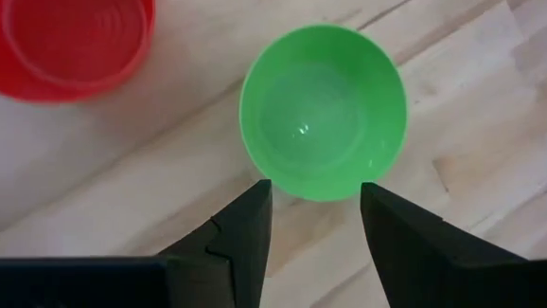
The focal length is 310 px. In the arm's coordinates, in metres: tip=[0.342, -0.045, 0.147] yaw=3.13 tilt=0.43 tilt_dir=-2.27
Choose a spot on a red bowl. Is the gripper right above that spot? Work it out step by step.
Red bowl: pixel (64, 25)
Spot straight below the gripper: (262, 165)
Gap right in the image ≈ -0.132 m
Gap up in the image ≈ 0.097 m
Image right, in the arm's axes = (cos(yaw), sin(yaw)) = (cos(3.13), sin(3.13)) = (-1.000, 0.012)
Image up, in the arm's axes = (-sin(yaw), cos(yaw)) = (-0.012, -1.000)
Move = gap right × image right + gap up × image up = -0.132 × (-1.000, 0.012) + 0.097 × (-0.012, -1.000) = (0.131, -0.099) m
New position = tip + move = (0.342, -0.045) + (0.131, -0.099) = (0.473, -0.144) m
Distance to move = √(0.131² + (-0.099)²) = 0.164 m
Lined up (within 0.02 m)? 0.164 ≥ 0.02, so no
